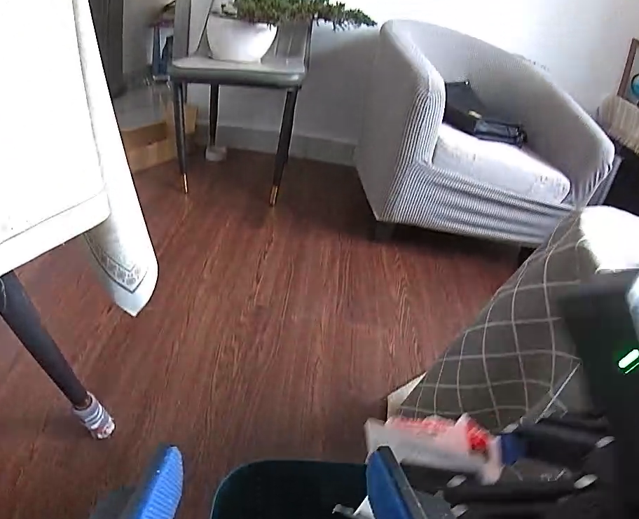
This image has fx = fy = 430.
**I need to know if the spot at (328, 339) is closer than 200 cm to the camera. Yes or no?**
yes

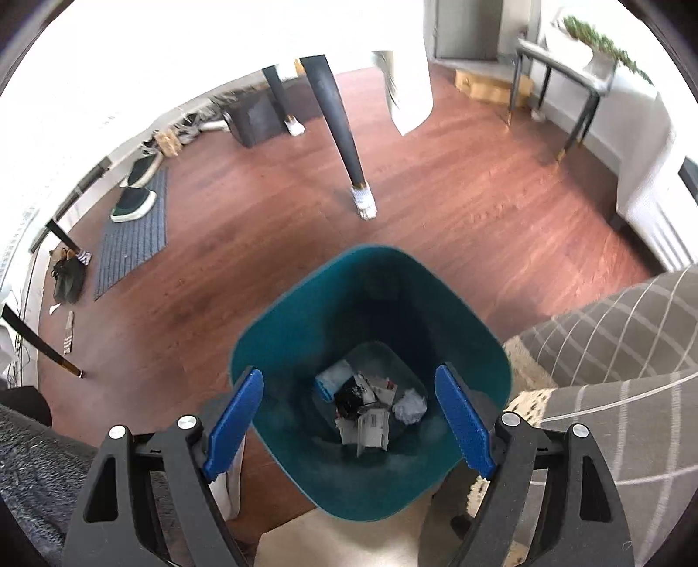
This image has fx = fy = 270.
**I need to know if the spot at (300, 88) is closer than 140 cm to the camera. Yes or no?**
yes

